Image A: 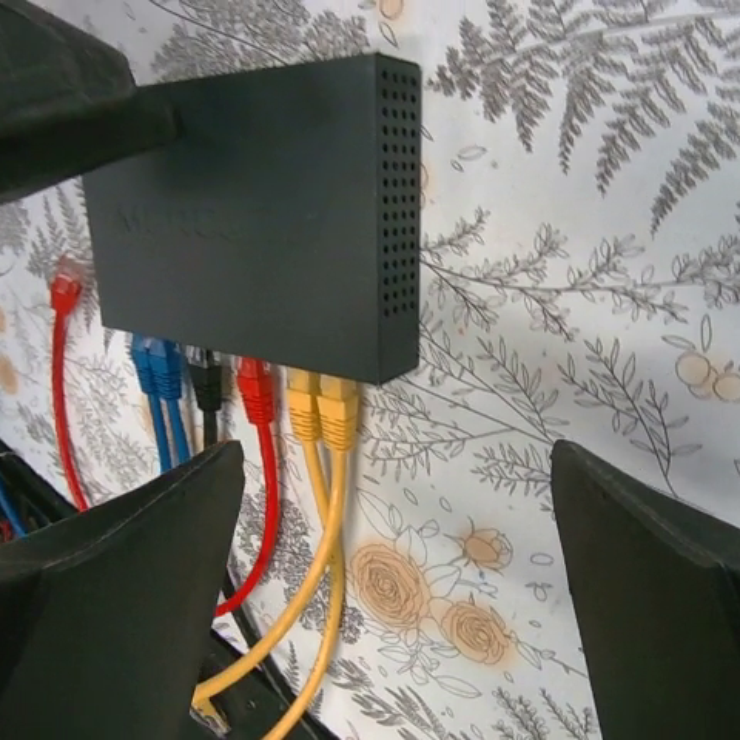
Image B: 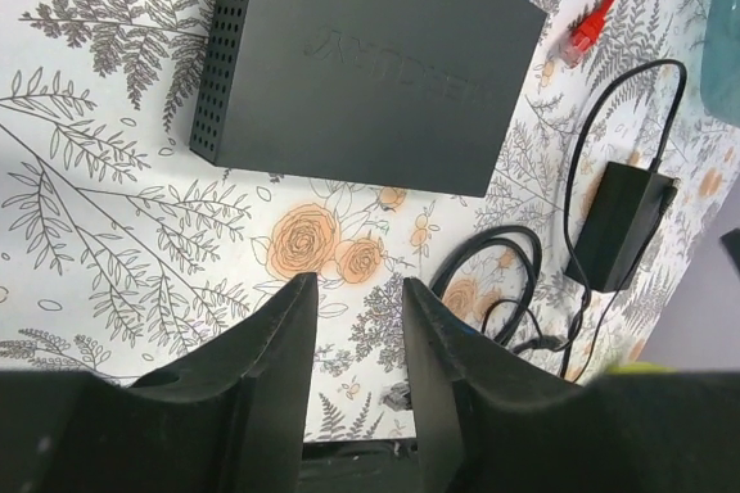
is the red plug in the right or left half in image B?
Right.
